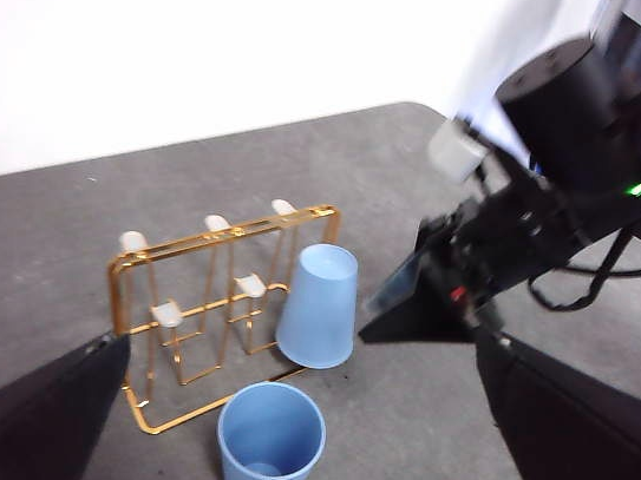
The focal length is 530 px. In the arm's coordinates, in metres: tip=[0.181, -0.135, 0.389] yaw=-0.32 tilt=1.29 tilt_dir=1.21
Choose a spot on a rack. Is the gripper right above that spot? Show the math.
Rack: at (221, 234)
Spot straight below the gripper: below the picture
Error right in the picture ≈ -0.042 m
Error up in the picture ≈ 0.313 m
Picture right, in the arm's axes = (cos(yaw), sin(yaw)) = (cos(-0.32), sin(-0.32)) = (0.949, -0.315)
Picture up, in the arm's axes = (-sin(yaw), cos(yaw)) = (0.315, 0.949)
Move = error right · picture right + error up · picture up = -0.042 · (0.949, -0.315) + 0.313 · (0.315, 0.949) = (0.059, 0.310) m
Target = tip + move = (0.181, -0.135) + (0.059, 0.310) = (0.240, 0.175) m
Length of the move = √(0.059² + 0.310²) = 0.316 m
Lined up (within 0.02 m)? 0.316 ≥ 0.02, so no
